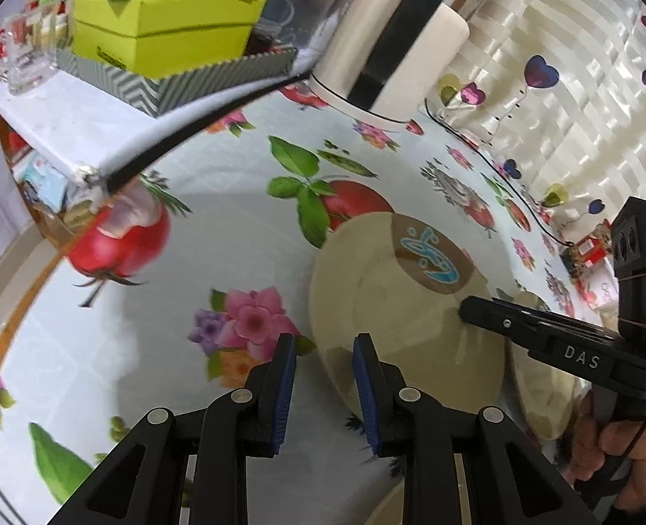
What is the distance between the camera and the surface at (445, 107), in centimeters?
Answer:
42.5 centimeters
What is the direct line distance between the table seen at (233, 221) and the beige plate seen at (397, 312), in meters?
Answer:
0.108 meters
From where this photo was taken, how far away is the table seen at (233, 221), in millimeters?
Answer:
155 millimeters
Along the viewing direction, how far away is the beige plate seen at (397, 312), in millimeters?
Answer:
157 millimeters
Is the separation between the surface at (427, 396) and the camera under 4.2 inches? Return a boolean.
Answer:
true
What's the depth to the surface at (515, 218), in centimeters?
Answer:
36.2 centimeters
